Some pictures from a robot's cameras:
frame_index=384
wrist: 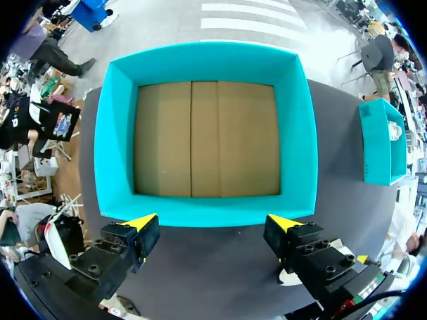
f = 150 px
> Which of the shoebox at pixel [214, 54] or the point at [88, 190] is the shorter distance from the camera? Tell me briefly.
the shoebox at pixel [214, 54]
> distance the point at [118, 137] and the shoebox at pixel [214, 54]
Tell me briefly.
approx 25.5 centimetres
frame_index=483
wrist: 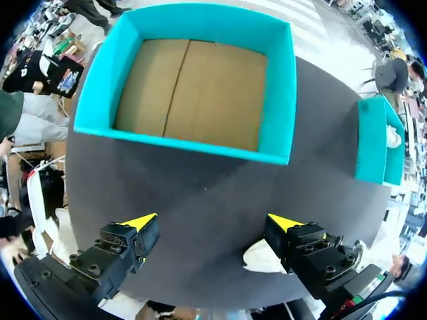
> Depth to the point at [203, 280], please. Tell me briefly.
That's 36.1 centimetres.
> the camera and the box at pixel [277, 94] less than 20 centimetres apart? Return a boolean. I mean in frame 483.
false
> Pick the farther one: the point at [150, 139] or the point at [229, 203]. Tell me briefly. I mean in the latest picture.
The point at [229, 203] is deeper.
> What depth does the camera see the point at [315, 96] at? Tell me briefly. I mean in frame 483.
32.7 centimetres from the camera.
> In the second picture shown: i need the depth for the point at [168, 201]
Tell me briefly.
Approximately 33.6 centimetres.
